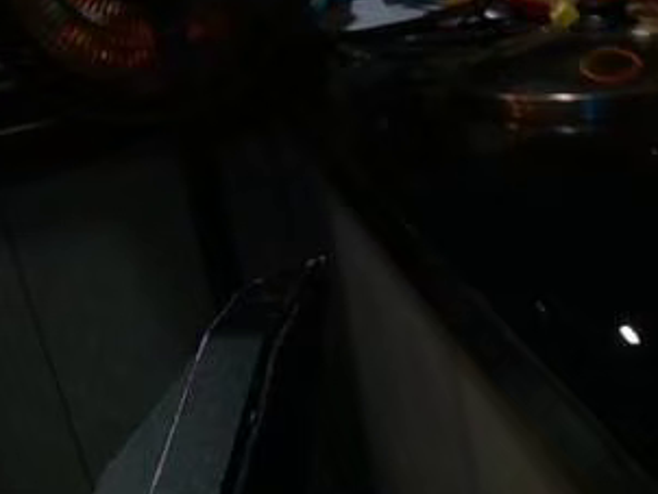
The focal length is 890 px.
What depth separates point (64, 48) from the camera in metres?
0.883

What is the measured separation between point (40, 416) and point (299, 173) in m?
0.406

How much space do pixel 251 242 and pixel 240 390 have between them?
100.7 centimetres

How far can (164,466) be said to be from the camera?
3.03 inches

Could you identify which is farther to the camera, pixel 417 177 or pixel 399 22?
pixel 399 22

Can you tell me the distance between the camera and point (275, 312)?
9.2 centimetres

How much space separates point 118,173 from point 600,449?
2.638 feet

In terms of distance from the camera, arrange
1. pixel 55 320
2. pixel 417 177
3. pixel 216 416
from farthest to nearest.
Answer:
1. pixel 55 320
2. pixel 417 177
3. pixel 216 416

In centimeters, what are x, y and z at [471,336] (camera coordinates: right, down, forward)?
(6.5, 4.0, 40.5)

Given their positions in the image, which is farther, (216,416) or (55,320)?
(55,320)

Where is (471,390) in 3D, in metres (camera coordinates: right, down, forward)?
(0.082, 0.081, 0.509)

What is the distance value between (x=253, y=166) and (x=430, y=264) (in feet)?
2.020

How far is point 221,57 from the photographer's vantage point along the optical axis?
2.947 feet

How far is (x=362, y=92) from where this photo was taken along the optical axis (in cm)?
85.8

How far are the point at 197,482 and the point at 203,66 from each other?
0.856 metres

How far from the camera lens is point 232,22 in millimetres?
890

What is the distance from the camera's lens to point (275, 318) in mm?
90

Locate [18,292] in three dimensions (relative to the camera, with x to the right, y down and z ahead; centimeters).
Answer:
(-33.7, 4.6, 103.6)

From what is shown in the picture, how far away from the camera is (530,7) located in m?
1.021

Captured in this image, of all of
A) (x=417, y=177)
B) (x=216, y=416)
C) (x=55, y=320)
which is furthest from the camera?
(x=55, y=320)

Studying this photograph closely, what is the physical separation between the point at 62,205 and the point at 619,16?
2.058 feet

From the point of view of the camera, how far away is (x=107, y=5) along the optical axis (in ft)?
2.866
